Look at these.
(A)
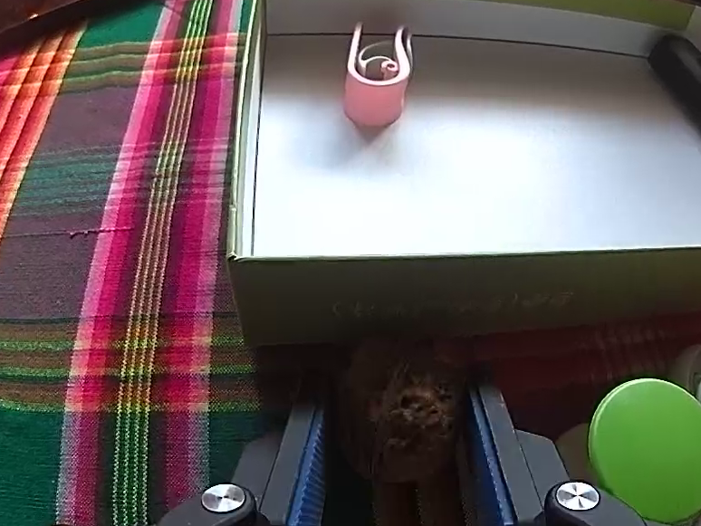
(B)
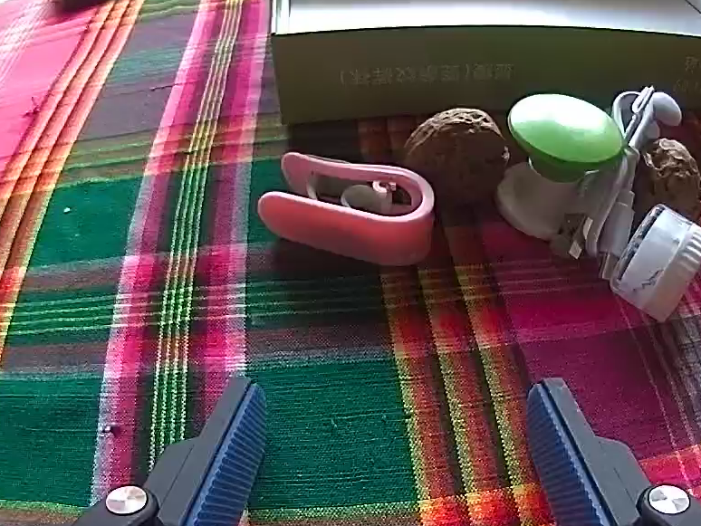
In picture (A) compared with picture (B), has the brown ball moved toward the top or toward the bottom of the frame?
toward the bottom

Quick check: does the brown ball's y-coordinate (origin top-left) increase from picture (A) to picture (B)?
no

